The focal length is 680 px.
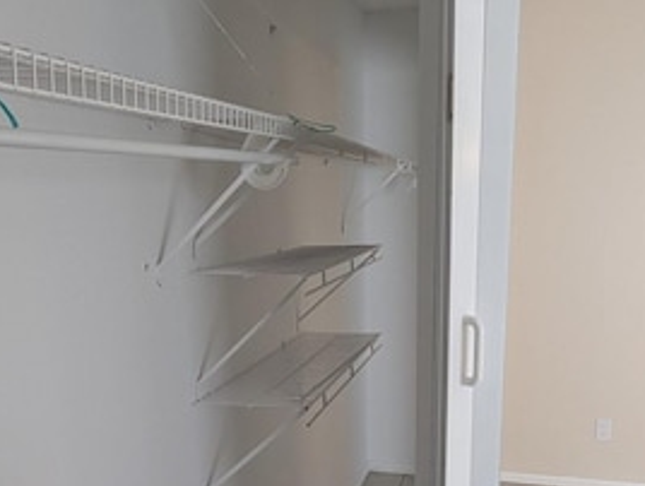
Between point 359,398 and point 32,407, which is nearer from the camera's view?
point 32,407

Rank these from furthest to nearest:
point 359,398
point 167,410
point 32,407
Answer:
point 359,398
point 167,410
point 32,407

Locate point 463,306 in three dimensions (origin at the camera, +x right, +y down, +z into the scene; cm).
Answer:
(22, 10, 103)

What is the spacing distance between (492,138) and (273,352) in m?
1.15

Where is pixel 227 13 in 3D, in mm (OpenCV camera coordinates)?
(-232, -547, 1778)

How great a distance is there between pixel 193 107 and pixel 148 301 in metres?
0.49

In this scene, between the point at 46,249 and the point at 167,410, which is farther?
the point at 167,410

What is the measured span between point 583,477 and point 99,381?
9.18ft

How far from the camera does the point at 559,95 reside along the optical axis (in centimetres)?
320

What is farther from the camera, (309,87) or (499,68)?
(309,87)

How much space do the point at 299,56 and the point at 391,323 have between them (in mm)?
1510

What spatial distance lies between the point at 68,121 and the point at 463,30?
63cm

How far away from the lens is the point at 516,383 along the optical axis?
330 centimetres

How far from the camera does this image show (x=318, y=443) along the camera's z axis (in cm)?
256

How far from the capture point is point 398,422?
3.45 meters

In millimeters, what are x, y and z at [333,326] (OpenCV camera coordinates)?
(47, 362, 2790)

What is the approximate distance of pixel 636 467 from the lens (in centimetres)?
314

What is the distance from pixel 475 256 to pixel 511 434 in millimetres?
2575

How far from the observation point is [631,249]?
123 inches

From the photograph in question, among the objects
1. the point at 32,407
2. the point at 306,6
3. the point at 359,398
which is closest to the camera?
the point at 32,407

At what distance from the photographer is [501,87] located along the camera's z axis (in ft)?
3.56

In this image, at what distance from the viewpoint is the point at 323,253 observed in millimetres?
1981

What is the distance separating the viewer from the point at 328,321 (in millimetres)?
2725
